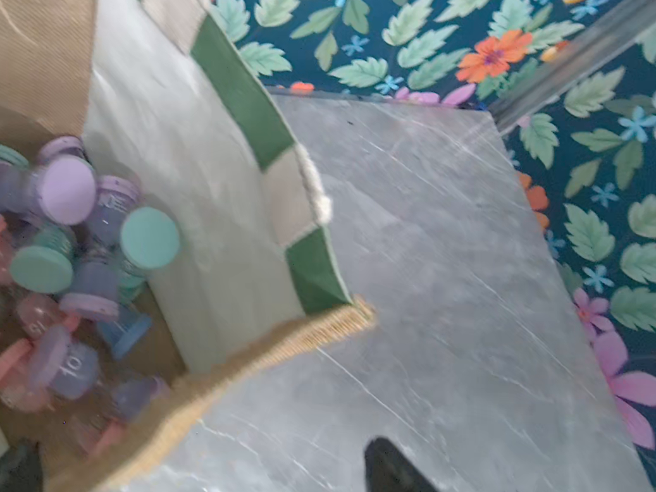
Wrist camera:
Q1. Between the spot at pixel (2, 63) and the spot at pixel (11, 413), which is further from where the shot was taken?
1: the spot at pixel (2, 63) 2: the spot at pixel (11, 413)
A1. 2

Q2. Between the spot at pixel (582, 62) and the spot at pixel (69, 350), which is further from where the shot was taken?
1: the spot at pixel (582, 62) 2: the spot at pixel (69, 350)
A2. 1

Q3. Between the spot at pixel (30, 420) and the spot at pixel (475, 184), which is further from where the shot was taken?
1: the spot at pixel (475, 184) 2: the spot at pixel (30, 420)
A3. 1

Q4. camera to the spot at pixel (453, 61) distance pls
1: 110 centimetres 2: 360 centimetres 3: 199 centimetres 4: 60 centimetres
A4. 4

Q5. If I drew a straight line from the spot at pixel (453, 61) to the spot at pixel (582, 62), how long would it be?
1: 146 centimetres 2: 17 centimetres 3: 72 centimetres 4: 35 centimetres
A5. 2

